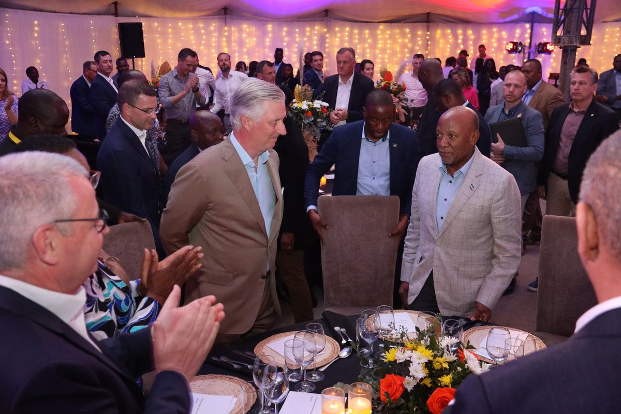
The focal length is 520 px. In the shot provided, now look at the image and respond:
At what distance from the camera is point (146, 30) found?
12953mm

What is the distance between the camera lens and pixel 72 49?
1158cm

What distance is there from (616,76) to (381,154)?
7.97m

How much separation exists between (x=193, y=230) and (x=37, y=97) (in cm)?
144

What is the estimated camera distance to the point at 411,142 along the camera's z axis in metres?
3.71

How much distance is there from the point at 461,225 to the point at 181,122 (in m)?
5.47

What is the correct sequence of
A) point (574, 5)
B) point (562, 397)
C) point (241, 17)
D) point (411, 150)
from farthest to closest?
point (241, 17)
point (574, 5)
point (411, 150)
point (562, 397)

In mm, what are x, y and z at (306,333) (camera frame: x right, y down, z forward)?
(-16, 472, 1937)

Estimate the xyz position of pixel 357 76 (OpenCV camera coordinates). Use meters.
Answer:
(0.59, -1.62, 6.44)

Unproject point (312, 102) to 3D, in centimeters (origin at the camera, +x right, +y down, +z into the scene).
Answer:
(2, -107, 529)

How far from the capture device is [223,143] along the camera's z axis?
8.93 feet

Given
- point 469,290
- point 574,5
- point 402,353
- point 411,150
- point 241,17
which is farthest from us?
point 241,17

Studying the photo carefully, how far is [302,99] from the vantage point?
5.31 metres

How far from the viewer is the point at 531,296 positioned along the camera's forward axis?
4828mm

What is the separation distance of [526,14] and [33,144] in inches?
638

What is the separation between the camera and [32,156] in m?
1.15

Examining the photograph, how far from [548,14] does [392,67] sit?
4.77 meters

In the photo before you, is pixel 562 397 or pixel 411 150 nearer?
pixel 562 397

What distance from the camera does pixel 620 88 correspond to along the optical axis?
951cm

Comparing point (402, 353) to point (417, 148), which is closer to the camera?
point (402, 353)

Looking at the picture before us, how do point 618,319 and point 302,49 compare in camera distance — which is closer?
point 618,319

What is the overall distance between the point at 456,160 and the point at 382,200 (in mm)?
588

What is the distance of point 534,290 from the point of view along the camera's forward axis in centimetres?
489
